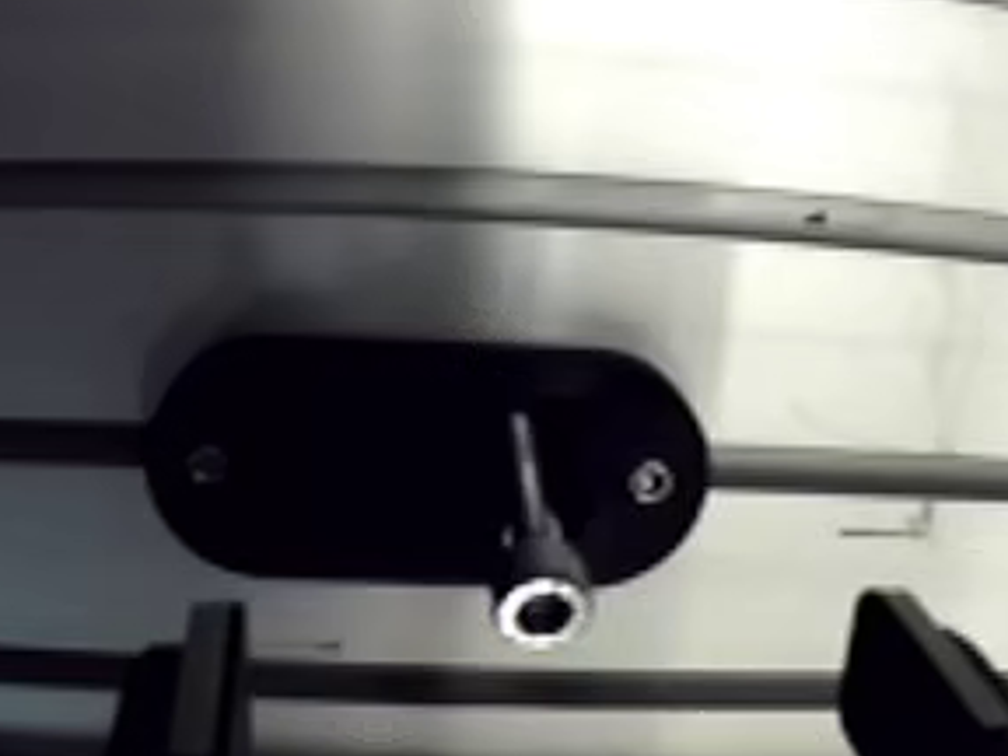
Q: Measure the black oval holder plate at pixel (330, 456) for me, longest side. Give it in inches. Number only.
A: 4.1
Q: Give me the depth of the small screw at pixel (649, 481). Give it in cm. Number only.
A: 24.3
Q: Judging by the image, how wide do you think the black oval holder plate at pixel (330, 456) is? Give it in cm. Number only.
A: 4.4
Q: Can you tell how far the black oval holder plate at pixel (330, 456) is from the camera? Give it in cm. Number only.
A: 24.1
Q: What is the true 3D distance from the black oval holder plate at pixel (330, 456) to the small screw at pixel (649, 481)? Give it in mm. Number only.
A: 59
